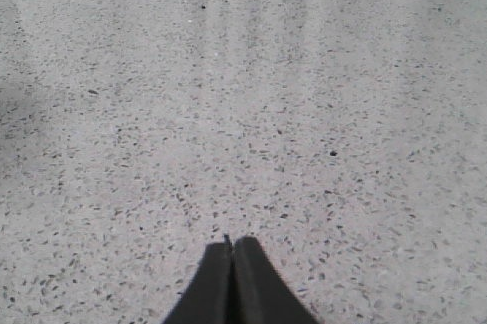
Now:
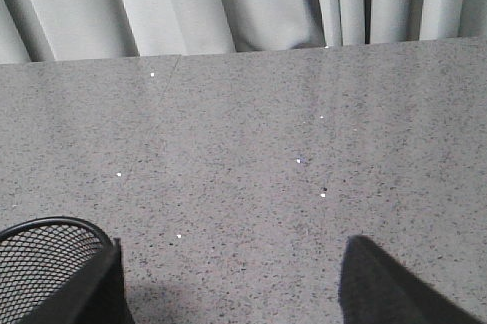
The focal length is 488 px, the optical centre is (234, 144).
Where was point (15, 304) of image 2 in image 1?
out of view
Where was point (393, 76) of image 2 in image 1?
out of view
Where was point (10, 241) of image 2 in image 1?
out of view
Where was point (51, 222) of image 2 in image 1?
out of view
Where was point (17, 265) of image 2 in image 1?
out of view
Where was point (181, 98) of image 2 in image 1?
out of view
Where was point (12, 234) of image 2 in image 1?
out of view
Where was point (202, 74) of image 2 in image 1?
out of view
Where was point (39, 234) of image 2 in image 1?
out of view
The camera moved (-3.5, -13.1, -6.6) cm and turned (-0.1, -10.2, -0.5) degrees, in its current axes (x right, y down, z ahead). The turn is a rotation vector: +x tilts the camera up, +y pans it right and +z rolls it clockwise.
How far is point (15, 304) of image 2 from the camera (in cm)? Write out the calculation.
Same point in image 1: out of view, so can't triangulate
Depth by eye ≈ 28.8 cm
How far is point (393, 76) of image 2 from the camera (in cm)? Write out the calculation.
Same point in image 1: out of view, so can't triangulate
Depth by eye ≈ 52.5 cm
